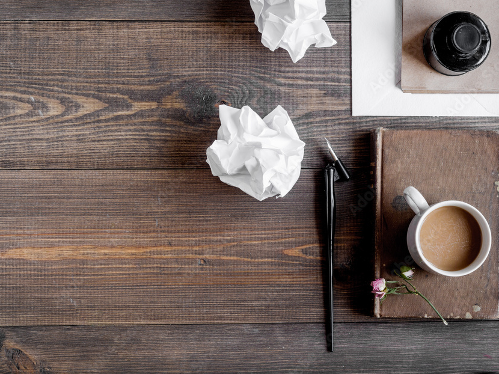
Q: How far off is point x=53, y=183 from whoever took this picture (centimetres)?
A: 41.5
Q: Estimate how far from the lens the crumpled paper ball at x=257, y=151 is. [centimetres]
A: 37.8
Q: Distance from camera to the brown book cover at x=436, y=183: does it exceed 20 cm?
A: Yes
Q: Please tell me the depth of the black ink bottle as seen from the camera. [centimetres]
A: 38.4
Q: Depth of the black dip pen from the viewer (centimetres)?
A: 40.6
